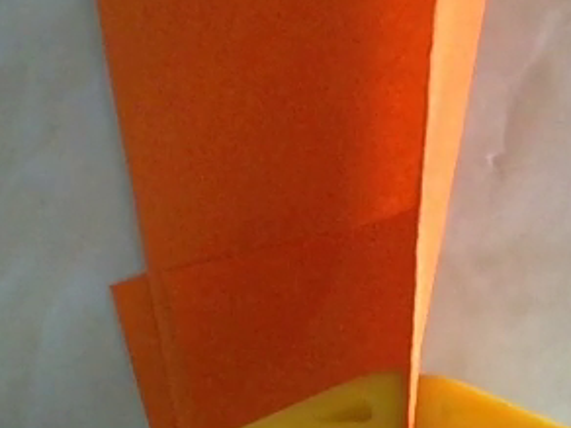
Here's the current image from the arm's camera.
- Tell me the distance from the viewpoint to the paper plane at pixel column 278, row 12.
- roughly 11.7 centimeters
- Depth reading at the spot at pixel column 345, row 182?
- roughly 11.4 centimeters
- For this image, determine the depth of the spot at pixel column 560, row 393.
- roughly 11.2 centimeters
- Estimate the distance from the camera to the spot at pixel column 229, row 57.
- roughly 11.6 centimeters
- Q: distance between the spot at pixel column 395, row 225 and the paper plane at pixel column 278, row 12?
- roughly 3.7 centimeters
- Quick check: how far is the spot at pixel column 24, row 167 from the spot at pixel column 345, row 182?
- roughly 4.5 centimeters
